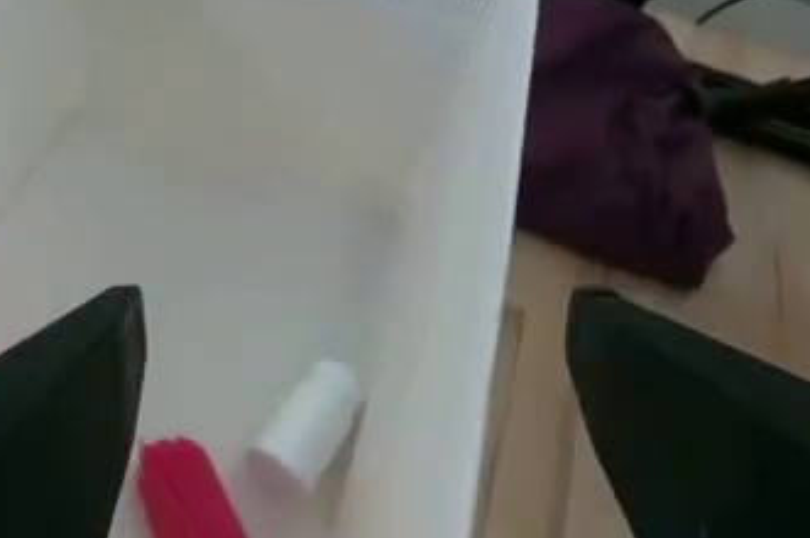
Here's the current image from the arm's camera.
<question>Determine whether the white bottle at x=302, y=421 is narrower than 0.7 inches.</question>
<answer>No.</answer>
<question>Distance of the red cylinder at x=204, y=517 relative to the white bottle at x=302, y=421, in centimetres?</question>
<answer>8.1 centimetres.</answer>
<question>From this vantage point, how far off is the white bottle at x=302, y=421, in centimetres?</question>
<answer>45.4 centimetres.</answer>
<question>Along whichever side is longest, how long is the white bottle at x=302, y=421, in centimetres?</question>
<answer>7.6 centimetres.</answer>
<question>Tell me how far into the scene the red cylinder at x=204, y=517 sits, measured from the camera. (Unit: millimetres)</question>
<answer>400 millimetres.</answer>
